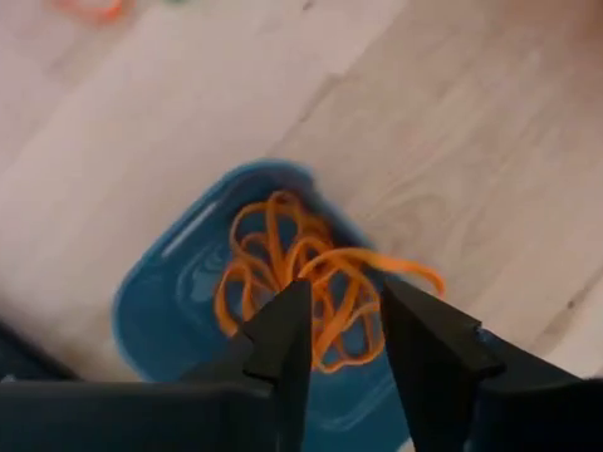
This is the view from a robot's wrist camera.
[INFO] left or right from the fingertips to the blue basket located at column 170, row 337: left
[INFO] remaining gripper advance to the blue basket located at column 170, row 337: 6.6 centimeters
